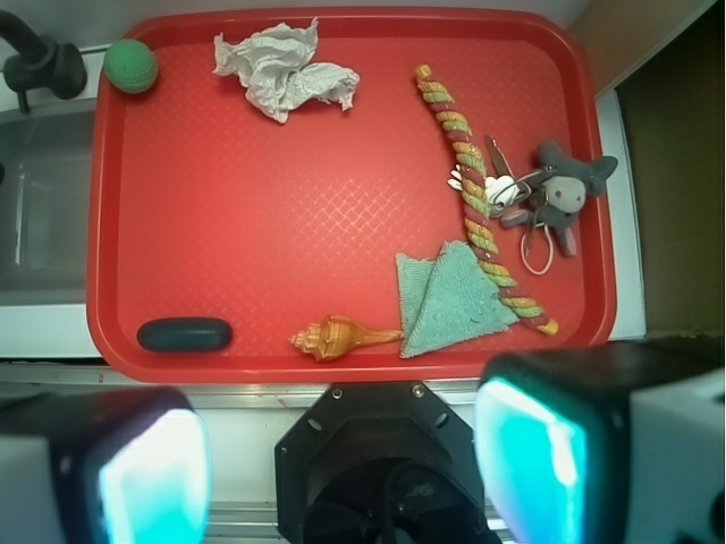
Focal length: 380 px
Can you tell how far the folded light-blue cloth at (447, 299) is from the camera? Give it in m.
About 0.268 metres.
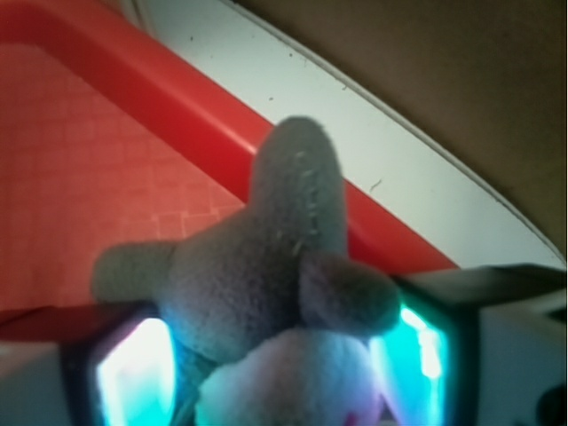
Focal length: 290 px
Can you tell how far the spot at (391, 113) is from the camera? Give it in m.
About 0.095 metres.
